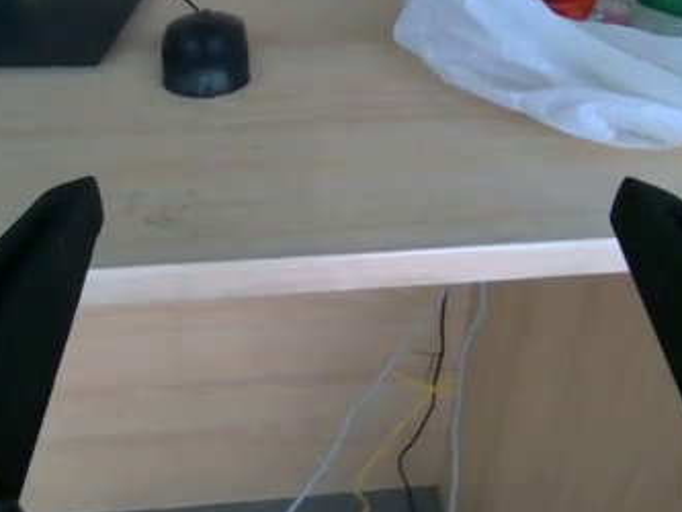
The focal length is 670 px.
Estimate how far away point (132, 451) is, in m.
1.039
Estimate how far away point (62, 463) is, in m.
1.053
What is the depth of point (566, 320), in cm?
61.9
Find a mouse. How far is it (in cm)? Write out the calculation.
Pixel: (205, 46)
Endpoints: (162, 54), (248, 54)
Apparent span = 248 - 162 = 86 px
True span ≈ 4.8 cm
Depth = focal length · true span / apparent span = 670 · 4.8 / 86 = 37.4 cm
